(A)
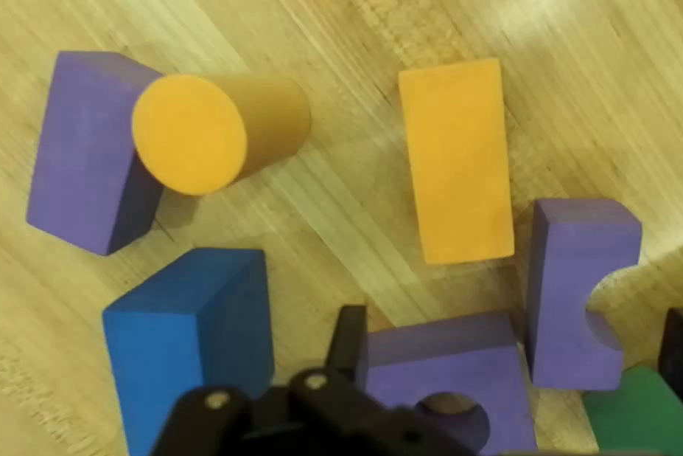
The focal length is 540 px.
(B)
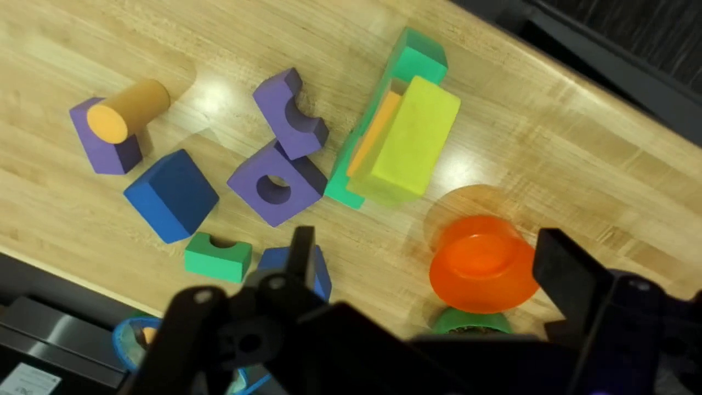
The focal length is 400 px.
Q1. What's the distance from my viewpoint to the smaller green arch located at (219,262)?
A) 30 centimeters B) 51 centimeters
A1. B)

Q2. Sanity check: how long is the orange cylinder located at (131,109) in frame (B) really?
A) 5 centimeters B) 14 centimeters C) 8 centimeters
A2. C)

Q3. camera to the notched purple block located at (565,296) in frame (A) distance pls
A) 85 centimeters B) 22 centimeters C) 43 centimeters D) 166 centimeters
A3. B)

